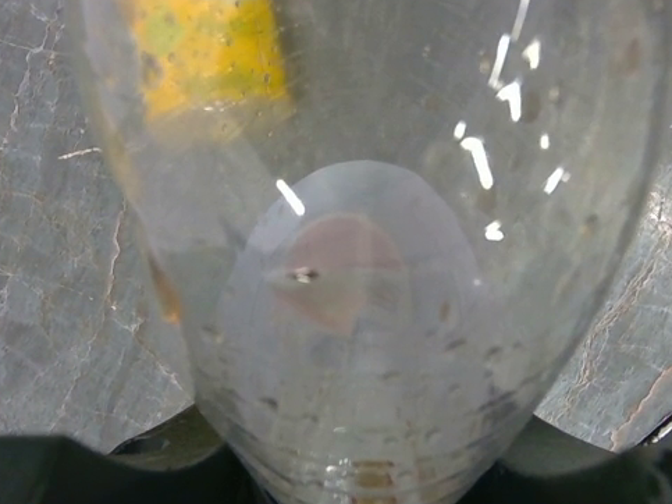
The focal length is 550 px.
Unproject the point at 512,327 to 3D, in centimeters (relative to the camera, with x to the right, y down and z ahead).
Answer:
(9.2, 3.9, 27.7)

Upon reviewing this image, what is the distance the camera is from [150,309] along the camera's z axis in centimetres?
31.0

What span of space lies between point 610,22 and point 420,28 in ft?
0.30

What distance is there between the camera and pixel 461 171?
0.27 metres

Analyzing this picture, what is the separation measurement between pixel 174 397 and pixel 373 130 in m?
0.19

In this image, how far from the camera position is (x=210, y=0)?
0.26 m

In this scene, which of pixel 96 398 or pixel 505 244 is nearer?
pixel 505 244

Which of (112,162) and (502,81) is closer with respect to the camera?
(502,81)

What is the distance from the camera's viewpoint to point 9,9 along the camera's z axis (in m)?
0.30

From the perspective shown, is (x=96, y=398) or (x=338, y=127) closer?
(x=338, y=127)

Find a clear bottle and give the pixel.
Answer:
(372,283)

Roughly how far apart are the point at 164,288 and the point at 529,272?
0.20 meters

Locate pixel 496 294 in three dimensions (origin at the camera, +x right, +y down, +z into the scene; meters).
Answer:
(0.082, 0.022, 0.275)

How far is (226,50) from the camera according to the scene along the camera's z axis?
0.27 meters

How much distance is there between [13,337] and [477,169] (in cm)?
28.2

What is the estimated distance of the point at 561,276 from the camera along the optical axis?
0.897ft

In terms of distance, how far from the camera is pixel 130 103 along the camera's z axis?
11.51 inches

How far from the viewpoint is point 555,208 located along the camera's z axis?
0.27m
